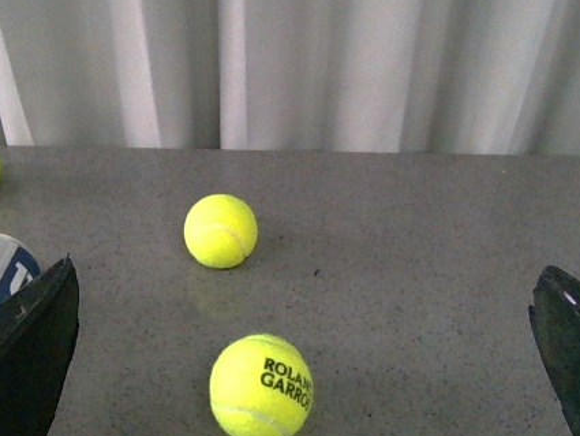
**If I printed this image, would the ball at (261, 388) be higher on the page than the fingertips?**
No.

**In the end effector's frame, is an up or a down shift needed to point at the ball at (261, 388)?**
Move the gripper down.

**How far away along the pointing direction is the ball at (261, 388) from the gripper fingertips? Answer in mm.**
The ball at (261, 388) is 141 millimeters ahead.

